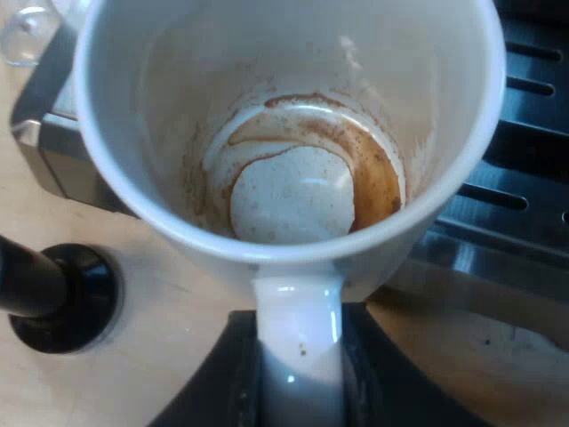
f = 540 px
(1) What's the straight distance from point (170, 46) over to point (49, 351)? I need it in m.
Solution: Approximately 0.169 m.
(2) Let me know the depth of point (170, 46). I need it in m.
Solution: That's 0.127 m.
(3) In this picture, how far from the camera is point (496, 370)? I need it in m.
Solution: It's roughly 0.228 m from the lens.
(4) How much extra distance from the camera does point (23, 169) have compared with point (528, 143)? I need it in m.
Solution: Something like 0.083 m.
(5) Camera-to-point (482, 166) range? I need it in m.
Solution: The depth is 0.202 m.
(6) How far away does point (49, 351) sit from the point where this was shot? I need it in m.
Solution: I'd estimate 0.241 m.
